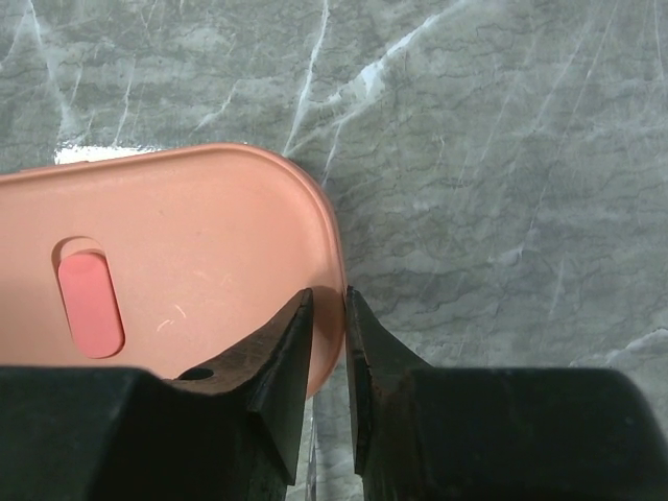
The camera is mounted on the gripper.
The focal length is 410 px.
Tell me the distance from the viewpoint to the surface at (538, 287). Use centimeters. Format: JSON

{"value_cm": 19.5}

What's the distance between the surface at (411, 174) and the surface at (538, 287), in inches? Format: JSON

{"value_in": 3.2}

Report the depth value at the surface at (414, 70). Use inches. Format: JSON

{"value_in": 7.2}

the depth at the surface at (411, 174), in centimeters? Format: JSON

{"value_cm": 18.9}

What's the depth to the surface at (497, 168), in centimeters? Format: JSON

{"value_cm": 18.8}

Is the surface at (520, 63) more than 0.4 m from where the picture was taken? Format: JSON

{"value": false}

